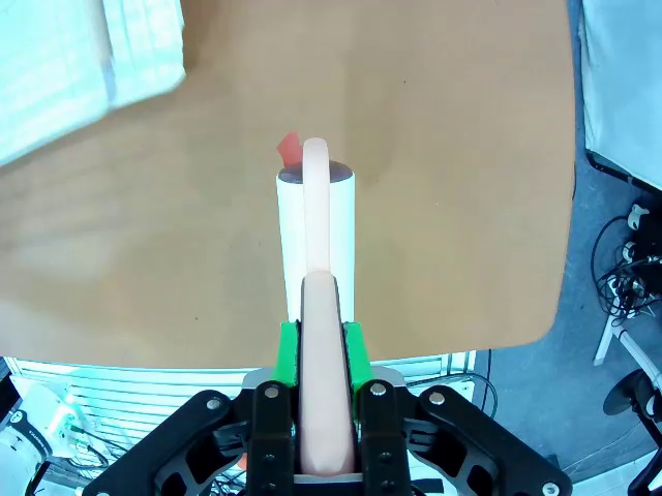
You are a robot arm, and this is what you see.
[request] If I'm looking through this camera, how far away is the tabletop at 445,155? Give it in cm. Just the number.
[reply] 35.8
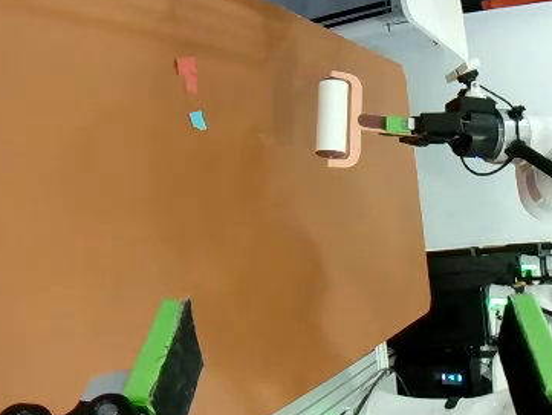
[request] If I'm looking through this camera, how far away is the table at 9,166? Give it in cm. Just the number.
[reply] 43.5
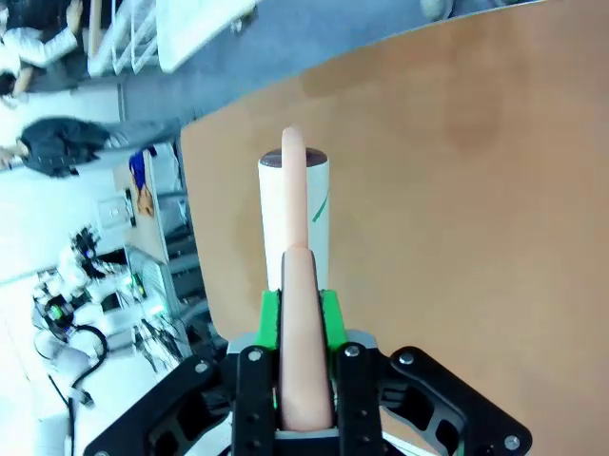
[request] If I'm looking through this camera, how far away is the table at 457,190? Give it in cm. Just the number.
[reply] 34.7
